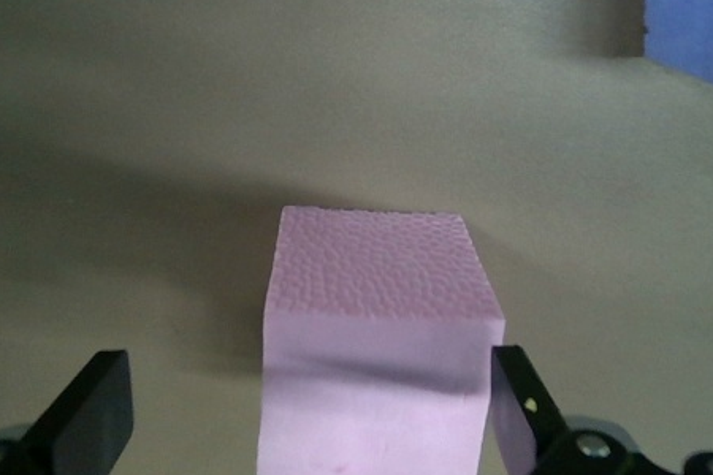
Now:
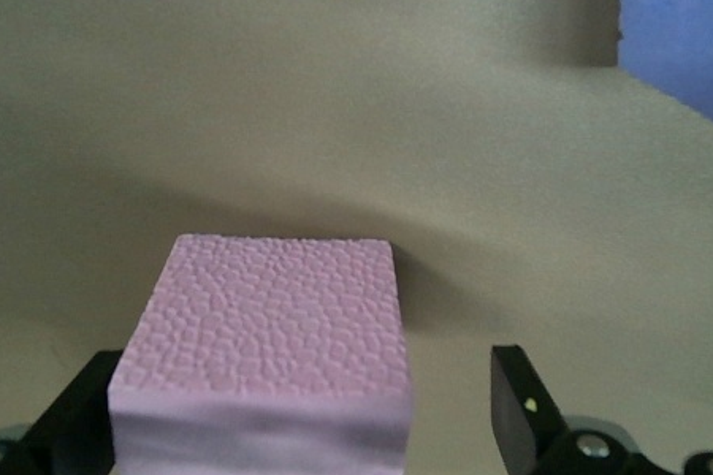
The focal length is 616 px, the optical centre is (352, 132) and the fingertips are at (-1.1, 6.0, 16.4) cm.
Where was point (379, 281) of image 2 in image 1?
[459, 243]
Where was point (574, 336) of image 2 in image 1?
[616, 292]
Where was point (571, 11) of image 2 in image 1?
[604, 12]
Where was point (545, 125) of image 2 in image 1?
[585, 108]
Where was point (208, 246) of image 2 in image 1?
[311, 215]
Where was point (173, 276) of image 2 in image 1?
[289, 236]
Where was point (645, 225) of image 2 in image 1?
[673, 191]
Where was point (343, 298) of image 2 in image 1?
[433, 254]
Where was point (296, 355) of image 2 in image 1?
[405, 292]
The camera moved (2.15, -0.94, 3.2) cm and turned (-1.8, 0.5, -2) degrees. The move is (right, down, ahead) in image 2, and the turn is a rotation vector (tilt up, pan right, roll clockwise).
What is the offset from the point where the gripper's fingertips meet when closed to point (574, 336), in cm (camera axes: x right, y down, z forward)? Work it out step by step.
Same point in image 1: (616, 292)
Lens distortion: small
With the camera's turn undone = (616, 292) rotated by (1.8, -0.5, 2) degrees = (602, 280)
Shift in y = 280 - 336 = -56 px
Pixels from centre = 280 - 132 = 148 px
Depth = (focal length * move down - pixels from centre * move ahead) / shift = (616 * (-0.94) - 148 * 3.2) / (-56) = (-579.04 - 473.6) / (-56) = -1052.64 / (-56) = 18.8 cm
Right of the camera = (x - centre x) * depth / focal length = (574 - 352) * 18.8 / 616 = 6.8 cm
Down from the camera = (y - centre y) * depth / focal length = (336 - 132) * 18.8 / 616 = 6.2 cm
Offset = (right, down, depth) - fingertips = (6.8, 6.2, 18.8) - (-1.1, 6.0, 16.4) = (7.9, 0.2, 2.4) cm
Is that point where the fingertips would close? no
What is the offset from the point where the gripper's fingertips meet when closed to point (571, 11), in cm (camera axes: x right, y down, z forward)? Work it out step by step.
Same point in image 1: (604, 12)
Lens distortion: small
With the camera's turn undone = (604, 12) rotated by (1.8, -0.5, 2) degrees = (604, 1)
Shift in x = 604 - 571 = 33 px
Pixels from centre = 604 - 352 = 252 px
Depth = (focal length * move right - pixels from centre * move ahead) / shift = (616 * 2.15 - 252 * 3.2) / 33 = (1324.4 - 806.4) / 33 = 518 / 33 = 15.7 cm
Right of the camera = (x - centre x) * depth / focal length = (571 - 352) * 15.7 / 616 = 5.6 cm
Down from the camera = (y - centre y) * depth / focal length = (11 - 132) * 15.7 / 616 = -3.1 cm
Offset = (right, down, depth) - fingertips = (5.6, -3.1, 15.7) - (-1.1, 6.0, 16.4) = (6.7, -9.1, -0.7) cm
Is that point where the fingertips would close? no
